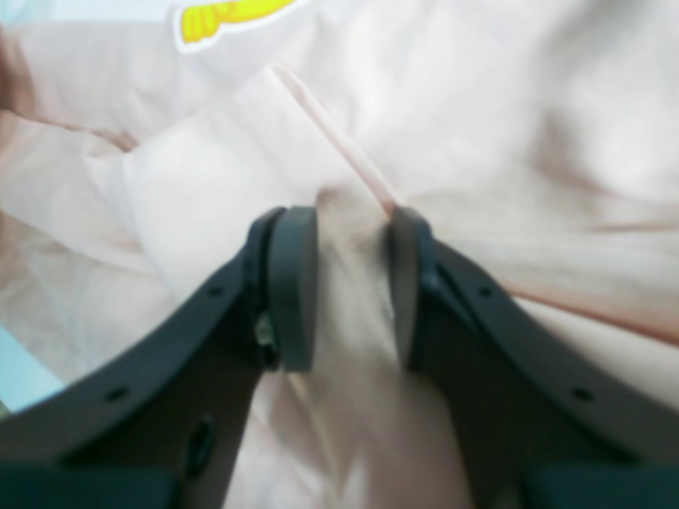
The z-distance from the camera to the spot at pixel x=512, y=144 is 0.162 meters.
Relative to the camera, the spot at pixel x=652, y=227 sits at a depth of 0.142 meters.
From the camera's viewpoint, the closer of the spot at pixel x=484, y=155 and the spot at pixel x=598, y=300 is the spot at pixel x=598, y=300.
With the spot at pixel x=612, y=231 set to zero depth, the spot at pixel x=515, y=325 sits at -0.050 meters.
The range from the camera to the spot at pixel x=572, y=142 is 0.152 meters.
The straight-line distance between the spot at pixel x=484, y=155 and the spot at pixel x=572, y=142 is 0.033 meters.
